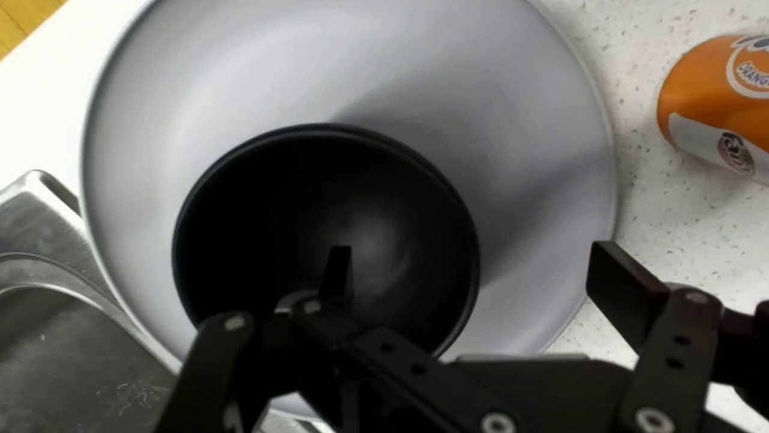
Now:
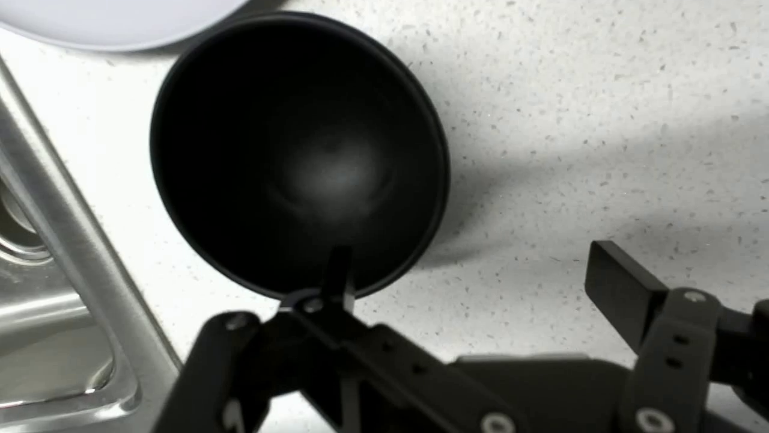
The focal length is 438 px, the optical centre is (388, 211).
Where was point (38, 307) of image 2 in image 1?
out of view
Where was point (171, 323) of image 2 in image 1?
out of view
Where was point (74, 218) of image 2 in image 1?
out of view
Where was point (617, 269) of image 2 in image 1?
on the gripper
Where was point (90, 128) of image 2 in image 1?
out of view
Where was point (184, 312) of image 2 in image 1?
out of view
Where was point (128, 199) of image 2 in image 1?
out of view
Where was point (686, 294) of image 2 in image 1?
on the gripper
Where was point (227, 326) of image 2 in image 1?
on the gripper
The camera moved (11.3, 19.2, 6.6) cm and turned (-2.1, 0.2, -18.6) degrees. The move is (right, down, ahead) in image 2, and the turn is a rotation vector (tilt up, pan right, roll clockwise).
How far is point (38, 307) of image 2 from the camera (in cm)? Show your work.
In image 1: out of view, so can't triangulate
Depth by eye ≈ 45.7 cm
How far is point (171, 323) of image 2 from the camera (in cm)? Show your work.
In image 1: out of view, so can't triangulate
Depth by eye ≈ 29.9 cm
